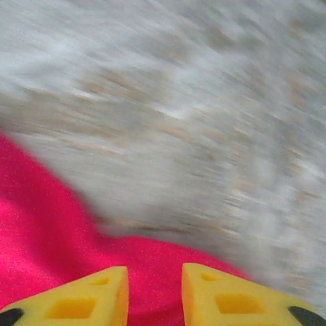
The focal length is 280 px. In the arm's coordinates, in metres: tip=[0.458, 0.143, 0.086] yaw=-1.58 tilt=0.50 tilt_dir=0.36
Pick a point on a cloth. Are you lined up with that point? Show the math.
Cloth: at (44, 215)
Spot straight below the gripper: (175, 241)
Offset right in the picture: about -0.072 m
Offset up in the picture: about 0.014 m
Picture right, in the arm's axes = (cos(yaw), sin(yaw)) = (cos(-1.58), sin(-1.58)) = (-0.009, -1.000)
Picture up, in the arm's axes = (-sin(yaw), cos(yaw)) = (1.000, -0.009)
Move = offset right * picture right + offset up * picture up = -0.072 * (-0.009, -1.000) + 0.014 * (1.000, -0.009) = (0.015, 0.072) m
New position = tip + move = (0.458, 0.143) + (0.015, 0.072) = (0.473, 0.215) m
Length of the move = sqrt(0.015^2 + 0.072^2) = 0.074 m
Lined up (within 0.02 m)? 0.074 >= 0.02, so no
